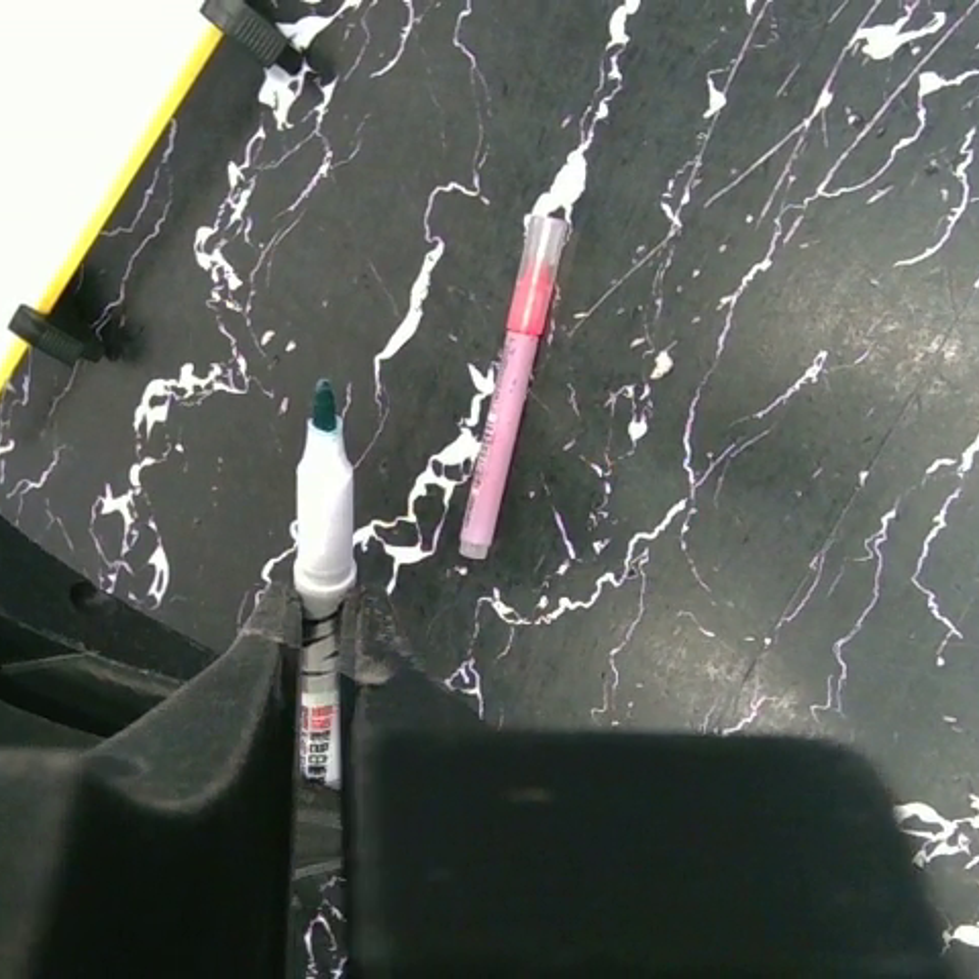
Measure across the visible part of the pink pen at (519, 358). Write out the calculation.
Real size ≈ 12.0 cm
Edge pixels: (477, 560), (549, 216)
Apparent size = √((549 - 477)² + (560 - 216)²) = 351 px
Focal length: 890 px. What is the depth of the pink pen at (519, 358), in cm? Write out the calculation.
Depth = focal length · real size / apparent size = 890 · 12.0 / 351 = 30.4 cm
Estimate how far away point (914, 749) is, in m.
0.267
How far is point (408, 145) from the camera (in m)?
0.322
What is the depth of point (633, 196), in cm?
28.8
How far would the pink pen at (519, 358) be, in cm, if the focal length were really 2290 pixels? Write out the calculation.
Depth = focal length · real size / apparent size = 2290 · 12.0 / 351 = 78.3 cm
